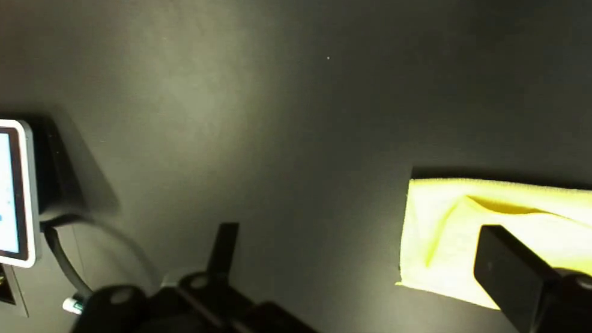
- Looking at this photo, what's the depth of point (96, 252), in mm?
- 636 mm
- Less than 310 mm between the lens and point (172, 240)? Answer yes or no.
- no
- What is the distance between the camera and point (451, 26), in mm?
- 369 mm
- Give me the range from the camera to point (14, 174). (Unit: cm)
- 56.0 cm
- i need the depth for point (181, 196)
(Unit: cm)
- 53.6 cm
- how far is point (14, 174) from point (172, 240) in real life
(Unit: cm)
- 22.3 cm
